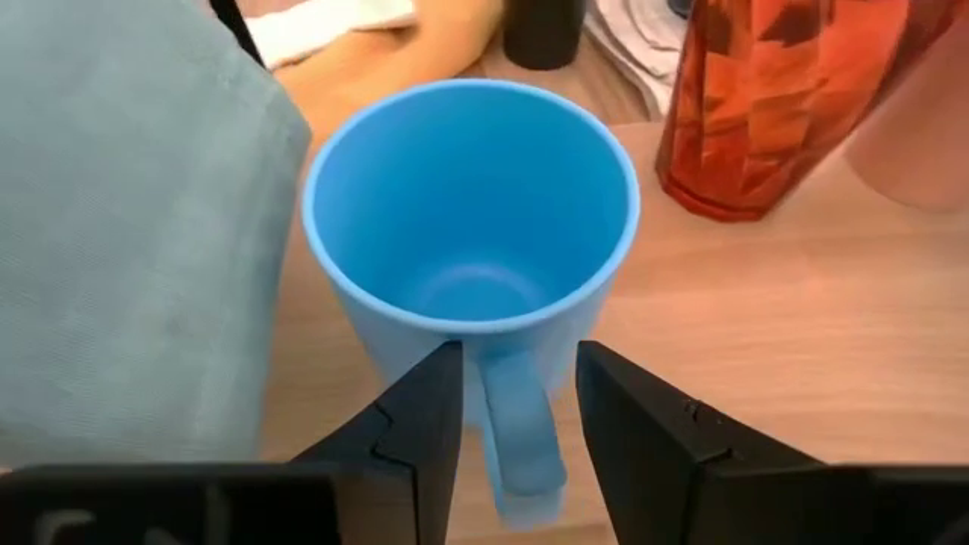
Sideways and up-down adjustment to point the claw at the bright blue mug located at (x=473, y=194)? A rough figure will do. Don't use digits. Left by one centimetre and up by two centimetres
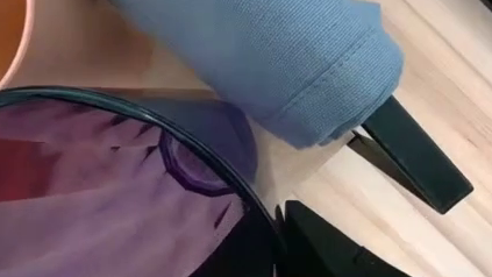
Sideways and up-down adjustment to point the claw at the grey cloth located at (x=287, y=44)? A rough figure will do. Don't use digits. Right by zero centimetres and up by five centimetres
